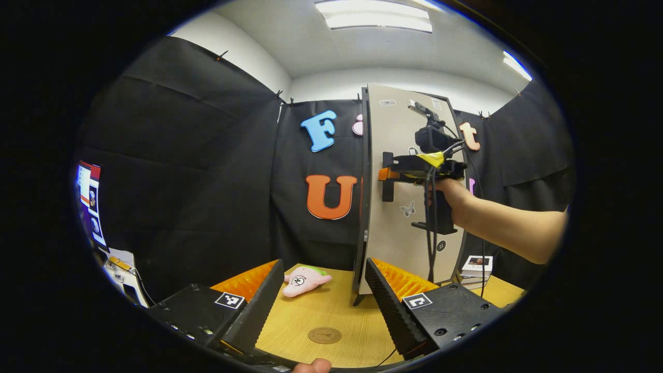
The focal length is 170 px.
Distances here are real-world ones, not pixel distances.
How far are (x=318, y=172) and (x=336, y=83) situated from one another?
1.39 m

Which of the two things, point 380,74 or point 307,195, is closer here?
point 307,195

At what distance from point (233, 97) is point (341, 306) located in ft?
4.11

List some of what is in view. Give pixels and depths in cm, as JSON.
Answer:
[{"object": "vertical black door handle", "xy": [388, 192], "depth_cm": 45.5}, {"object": "pale wooden tabletop", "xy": [342, 311], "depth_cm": 42.5}]

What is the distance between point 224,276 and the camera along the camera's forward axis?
2.210ft

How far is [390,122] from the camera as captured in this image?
0.48m

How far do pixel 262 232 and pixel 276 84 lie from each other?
69.87 inches

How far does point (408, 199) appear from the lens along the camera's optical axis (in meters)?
0.45

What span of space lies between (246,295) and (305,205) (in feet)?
2.94

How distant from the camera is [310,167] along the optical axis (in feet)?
3.34

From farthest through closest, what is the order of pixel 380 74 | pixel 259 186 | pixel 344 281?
pixel 380 74
pixel 259 186
pixel 344 281

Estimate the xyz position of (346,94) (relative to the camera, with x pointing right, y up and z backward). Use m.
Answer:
(0.181, 1.133, -1.502)

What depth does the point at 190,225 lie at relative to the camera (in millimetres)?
583

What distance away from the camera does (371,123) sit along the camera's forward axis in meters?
0.49

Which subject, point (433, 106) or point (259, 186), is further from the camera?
point (259, 186)

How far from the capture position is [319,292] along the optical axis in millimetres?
560

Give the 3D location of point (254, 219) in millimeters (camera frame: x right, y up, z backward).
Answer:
(-445, -212, -886)

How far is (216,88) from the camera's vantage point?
56.4 cm
